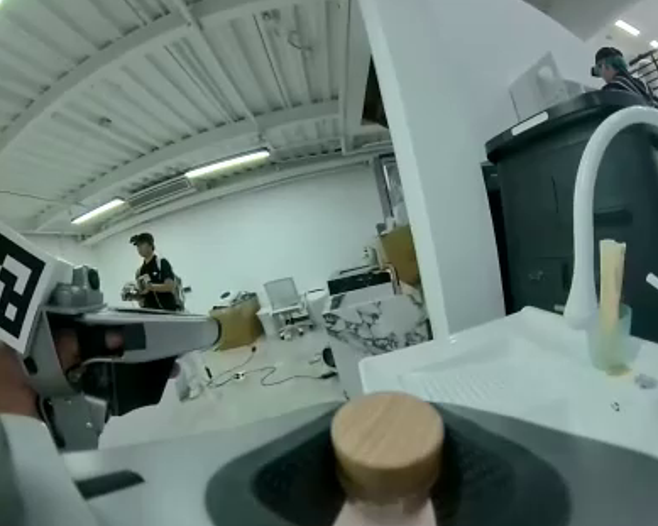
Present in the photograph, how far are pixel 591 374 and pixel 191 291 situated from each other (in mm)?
4794

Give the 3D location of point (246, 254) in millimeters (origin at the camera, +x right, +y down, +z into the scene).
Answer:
(-1309, -135, 4096)

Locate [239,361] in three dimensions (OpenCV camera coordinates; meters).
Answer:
(-1.149, 1.197, 3.106)

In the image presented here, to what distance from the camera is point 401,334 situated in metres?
1.087

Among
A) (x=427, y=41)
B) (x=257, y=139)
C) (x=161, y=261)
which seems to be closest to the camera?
(x=427, y=41)

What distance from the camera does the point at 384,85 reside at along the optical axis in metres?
0.884

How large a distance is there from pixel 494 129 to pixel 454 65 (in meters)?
0.670

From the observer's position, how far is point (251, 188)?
13.196 ft

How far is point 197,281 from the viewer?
13.740 ft

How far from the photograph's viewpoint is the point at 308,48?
6.151 ft

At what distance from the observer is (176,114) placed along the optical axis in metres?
2.388

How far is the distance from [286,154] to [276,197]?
66.4 cm

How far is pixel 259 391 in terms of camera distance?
2.210 metres

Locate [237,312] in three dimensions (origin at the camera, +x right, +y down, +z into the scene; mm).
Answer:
(-1315, 683, 3657)

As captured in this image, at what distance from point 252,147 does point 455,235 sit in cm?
311.7

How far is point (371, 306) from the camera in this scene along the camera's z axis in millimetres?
1087

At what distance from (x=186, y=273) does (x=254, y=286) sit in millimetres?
1221

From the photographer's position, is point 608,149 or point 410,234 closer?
point 608,149

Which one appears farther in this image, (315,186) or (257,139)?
(315,186)

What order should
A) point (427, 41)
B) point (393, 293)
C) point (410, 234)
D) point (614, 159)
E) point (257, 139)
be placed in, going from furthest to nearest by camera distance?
point (257, 139)
point (410, 234)
point (393, 293)
point (427, 41)
point (614, 159)

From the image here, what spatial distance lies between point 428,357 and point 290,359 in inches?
99.41

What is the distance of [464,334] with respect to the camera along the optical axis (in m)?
0.524

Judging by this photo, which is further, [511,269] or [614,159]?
[511,269]
